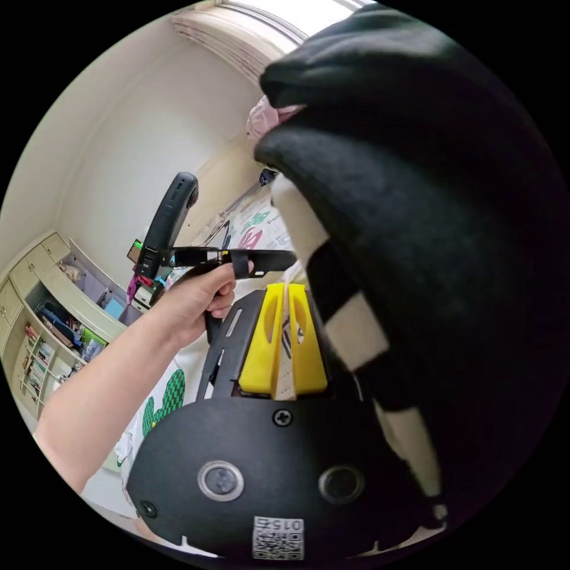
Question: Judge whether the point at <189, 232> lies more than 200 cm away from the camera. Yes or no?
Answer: Yes

